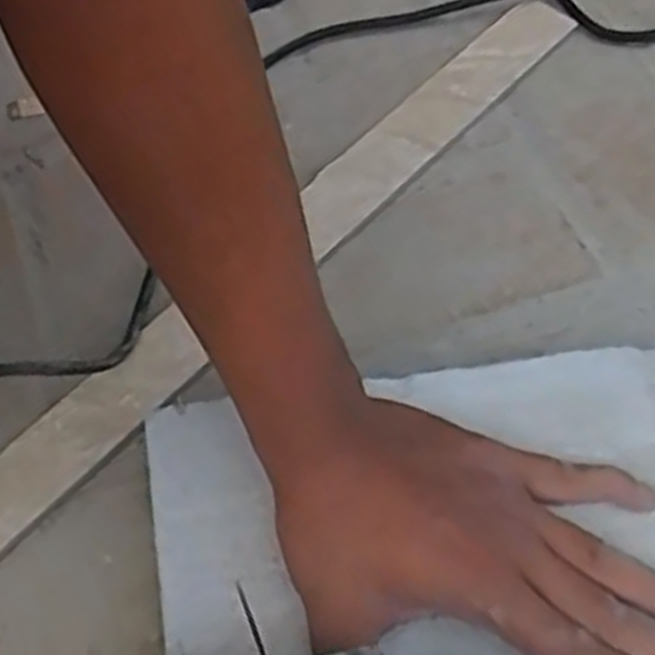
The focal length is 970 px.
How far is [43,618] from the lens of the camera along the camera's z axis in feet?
1.591

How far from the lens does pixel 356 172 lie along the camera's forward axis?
61.2 centimetres

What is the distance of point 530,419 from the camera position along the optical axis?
465 millimetres

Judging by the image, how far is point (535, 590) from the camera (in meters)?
0.404

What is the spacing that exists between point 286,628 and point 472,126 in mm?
356

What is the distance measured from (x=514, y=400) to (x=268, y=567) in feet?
0.449

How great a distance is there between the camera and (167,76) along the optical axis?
0.299m

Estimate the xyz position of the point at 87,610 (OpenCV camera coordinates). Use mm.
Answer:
(-120, 139, 489)

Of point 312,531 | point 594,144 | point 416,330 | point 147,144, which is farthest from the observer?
point 594,144

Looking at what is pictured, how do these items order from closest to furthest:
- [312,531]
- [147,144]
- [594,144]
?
1. [147,144]
2. [312,531]
3. [594,144]

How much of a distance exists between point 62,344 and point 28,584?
13.4 cm

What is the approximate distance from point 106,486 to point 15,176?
21.8cm

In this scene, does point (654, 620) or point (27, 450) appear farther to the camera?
point (27, 450)

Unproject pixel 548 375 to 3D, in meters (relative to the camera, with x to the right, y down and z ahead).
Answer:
(0.101, 0.021, 0.477)

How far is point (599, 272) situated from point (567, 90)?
14.0 cm

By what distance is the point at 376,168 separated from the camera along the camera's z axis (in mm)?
614

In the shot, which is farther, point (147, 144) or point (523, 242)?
point (523, 242)

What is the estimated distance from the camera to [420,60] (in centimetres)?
66.5

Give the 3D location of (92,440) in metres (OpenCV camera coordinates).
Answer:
(-0.126, 0.060, 0.517)

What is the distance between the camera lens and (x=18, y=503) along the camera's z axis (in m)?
0.499

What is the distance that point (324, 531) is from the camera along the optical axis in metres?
0.393

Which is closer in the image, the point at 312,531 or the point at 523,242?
the point at 312,531

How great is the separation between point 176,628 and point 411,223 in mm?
292
